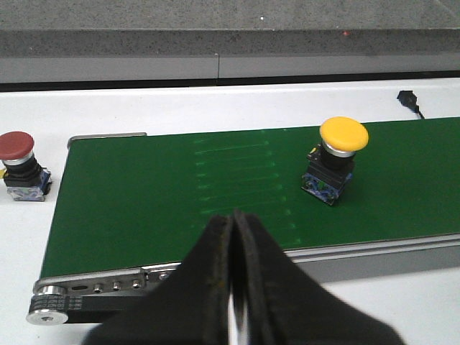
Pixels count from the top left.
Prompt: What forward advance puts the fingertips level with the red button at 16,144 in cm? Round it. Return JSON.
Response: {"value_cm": 24}

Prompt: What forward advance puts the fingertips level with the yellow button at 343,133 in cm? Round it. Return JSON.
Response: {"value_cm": 18}

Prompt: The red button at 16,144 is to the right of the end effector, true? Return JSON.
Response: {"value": false}

